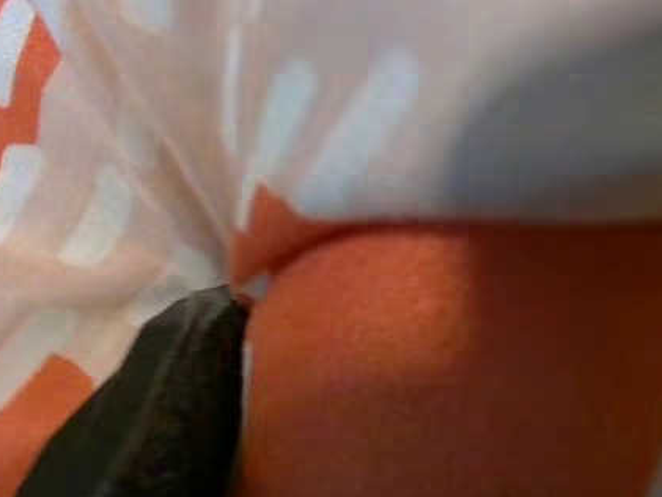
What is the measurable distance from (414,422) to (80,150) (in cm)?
7.5

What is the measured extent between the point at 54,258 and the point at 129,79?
1.28 inches

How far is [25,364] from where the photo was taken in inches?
3.93

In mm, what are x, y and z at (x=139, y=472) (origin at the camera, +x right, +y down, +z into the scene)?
(-19, 22, 64)

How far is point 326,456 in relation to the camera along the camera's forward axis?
64 millimetres

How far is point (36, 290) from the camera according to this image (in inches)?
4.16

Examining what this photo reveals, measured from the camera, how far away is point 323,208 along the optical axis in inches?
2.73

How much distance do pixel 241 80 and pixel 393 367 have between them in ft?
0.12

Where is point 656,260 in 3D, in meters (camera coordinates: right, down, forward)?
(0.032, 0.001, 0.061)

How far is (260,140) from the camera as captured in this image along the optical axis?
0.07 metres

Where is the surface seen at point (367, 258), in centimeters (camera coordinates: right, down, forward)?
(0.4, 0.1, 6.6)

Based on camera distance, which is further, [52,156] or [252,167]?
[52,156]

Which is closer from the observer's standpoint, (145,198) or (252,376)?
(252,376)

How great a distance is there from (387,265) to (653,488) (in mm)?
32

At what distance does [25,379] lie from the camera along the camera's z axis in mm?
98

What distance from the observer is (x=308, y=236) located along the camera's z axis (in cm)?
7.3

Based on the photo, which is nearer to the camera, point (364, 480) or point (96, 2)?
point (364, 480)

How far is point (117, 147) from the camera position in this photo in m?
0.10

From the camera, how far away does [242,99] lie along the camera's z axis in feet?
0.25

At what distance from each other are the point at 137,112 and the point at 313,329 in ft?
0.17
